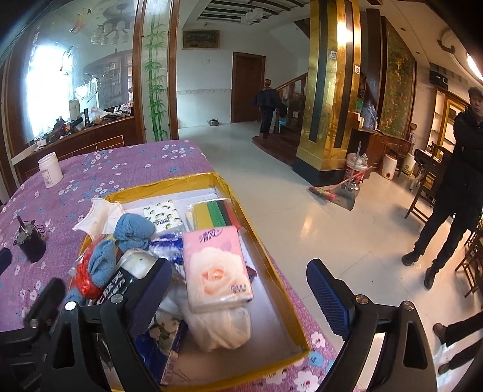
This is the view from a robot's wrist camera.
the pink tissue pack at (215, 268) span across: 2.1 inches
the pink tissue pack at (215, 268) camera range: 6.1 inches
